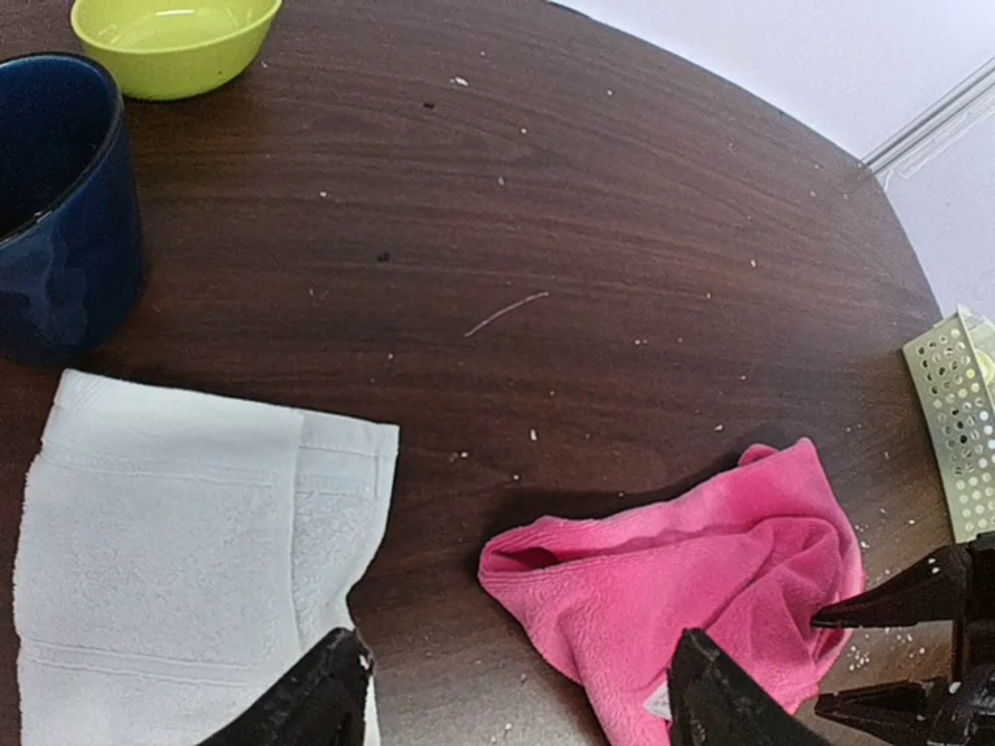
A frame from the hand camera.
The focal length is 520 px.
Question: Where in 3D space is the dark blue cup, relative to the camera? Use the camera axes x right, y up, z forward and give the answer in m.
Answer: (-0.124, 0.046, 0.106)

